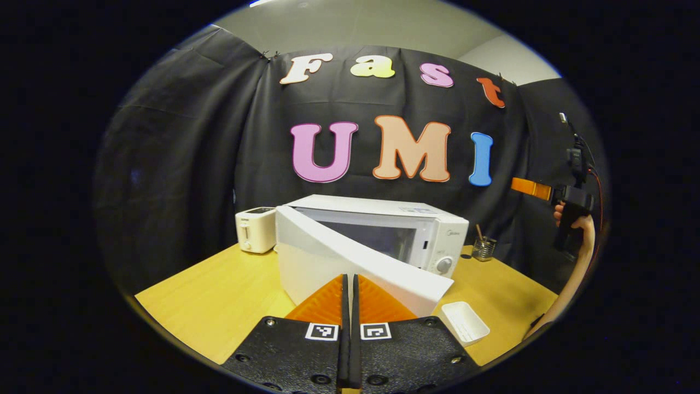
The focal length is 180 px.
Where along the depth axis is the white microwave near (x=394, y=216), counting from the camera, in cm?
34.6 cm.
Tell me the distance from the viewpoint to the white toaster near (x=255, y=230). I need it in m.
0.532 m.
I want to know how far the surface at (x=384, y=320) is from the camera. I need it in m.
0.075 m.
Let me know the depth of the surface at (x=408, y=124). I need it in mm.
637 mm.
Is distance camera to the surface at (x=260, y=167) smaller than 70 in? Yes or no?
Yes.
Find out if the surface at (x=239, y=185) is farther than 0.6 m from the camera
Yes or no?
Yes.
